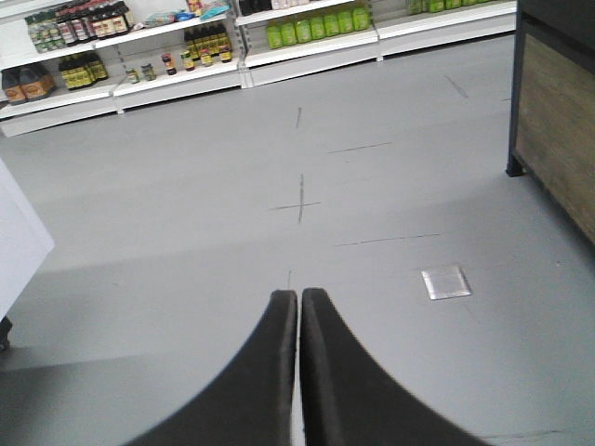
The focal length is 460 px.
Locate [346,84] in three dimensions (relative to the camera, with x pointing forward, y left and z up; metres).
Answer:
(3.084, -0.340, 0.843)

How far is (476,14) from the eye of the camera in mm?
2965

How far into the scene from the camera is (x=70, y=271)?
1.799m

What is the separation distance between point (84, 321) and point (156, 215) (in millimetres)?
702

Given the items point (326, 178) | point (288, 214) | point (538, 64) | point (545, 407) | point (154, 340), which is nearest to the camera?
point (545, 407)

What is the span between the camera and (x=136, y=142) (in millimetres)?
3029

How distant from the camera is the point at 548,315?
1199 millimetres

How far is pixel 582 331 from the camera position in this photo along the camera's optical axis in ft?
3.744

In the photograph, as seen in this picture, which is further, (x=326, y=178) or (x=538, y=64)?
(x=326, y=178)

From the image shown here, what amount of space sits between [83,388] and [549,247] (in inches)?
55.89

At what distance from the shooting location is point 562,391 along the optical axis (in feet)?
3.381

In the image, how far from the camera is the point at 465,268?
4.785ft

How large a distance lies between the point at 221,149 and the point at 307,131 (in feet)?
1.654

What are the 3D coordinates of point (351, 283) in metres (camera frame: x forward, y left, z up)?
(1.499, -0.183, -0.243)

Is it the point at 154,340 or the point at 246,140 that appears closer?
the point at 154,340

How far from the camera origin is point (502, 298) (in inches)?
49.71

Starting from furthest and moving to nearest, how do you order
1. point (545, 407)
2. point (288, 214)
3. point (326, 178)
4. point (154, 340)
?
1. point (326, 178)
2. point (288, 214)
3. point (154, 340)
4. point (545, 407)

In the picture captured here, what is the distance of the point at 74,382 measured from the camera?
1.335 metres

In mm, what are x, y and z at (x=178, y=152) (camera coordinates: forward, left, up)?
(2720, 689, 336)

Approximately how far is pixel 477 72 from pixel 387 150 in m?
0.832

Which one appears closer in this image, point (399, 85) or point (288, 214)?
point (288, 214)

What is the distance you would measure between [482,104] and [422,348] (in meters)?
1.470

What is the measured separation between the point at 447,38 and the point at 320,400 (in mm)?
3329
